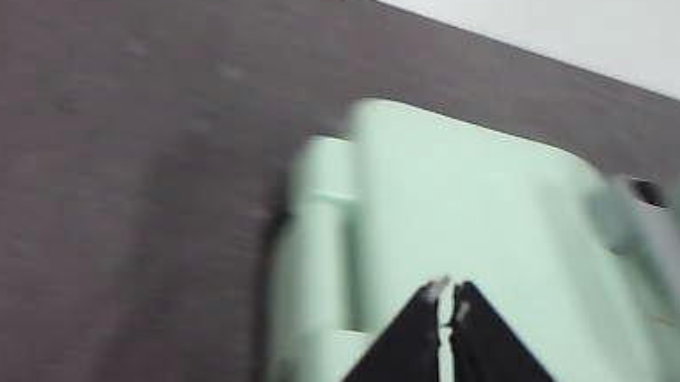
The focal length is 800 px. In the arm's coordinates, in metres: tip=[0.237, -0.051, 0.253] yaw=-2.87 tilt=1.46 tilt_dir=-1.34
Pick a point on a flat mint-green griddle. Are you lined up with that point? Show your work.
Flat mint-green griddle: pixel (451, 242)
Spot straight below the gripper: below the picture
Gap right in the picture ~ 0.057 m
Gap up in the picture ~ 0.211 m
Picture right, in the arm's axes = (cos(yaw), sin(yaw)) = (cos(-2.87), sin(-2.87)) = (-0.963, -0.268)
Picture up, in the arm's axes = (-sin(yaw), cos(yaw)) = (0.268, -0.963)
Move = gap right * picture right + gap up * picture up = 0.057 * (-0.963, -0.268) + 0.211 * (0.268, -0.963) = (0.002, -0.218) m
Target = tip + move = (0.237, -0.051) + (0.002, -0.218) = (0.239, -0.269) m
Length of the move = sqrt(0.002**2 + (-0.218)**2) = 0.218 m
Lined up (within 0.02 m)? 0.218 >= 0.02, so no
